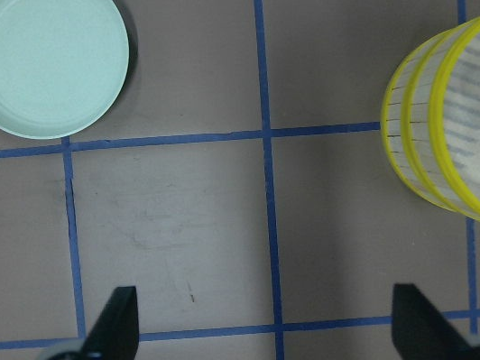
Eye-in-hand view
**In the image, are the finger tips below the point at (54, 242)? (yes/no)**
Yes.

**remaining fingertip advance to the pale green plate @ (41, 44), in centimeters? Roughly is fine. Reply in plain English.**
The forward offset of the pale green plate @ (41, 44) from the gripper's fingertips along the tool axis is 35 centimeters.

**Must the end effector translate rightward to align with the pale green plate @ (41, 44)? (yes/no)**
no

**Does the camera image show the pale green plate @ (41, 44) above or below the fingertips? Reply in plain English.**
In the camera image, the pale green plate @ (41, 44) is above the fingertips.

